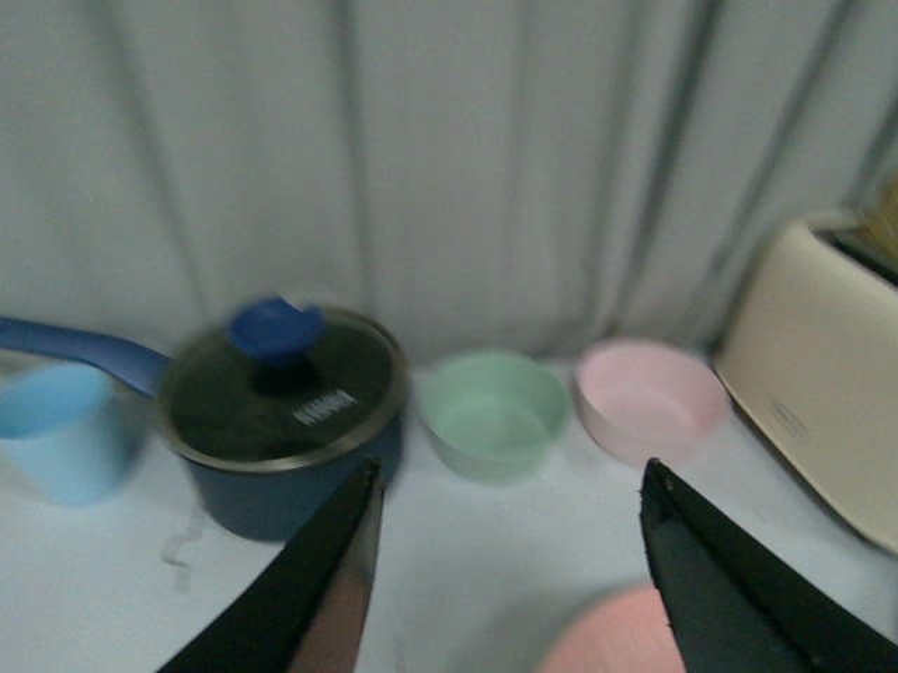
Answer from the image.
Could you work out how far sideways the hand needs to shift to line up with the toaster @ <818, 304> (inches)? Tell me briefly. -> My estimate is 10.3 in to the right.
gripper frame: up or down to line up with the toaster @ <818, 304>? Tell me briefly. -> Move down.
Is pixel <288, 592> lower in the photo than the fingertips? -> Yes.
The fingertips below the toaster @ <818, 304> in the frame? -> Yes.
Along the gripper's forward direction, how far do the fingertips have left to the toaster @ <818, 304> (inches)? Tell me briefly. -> Around 11.3 in forward.
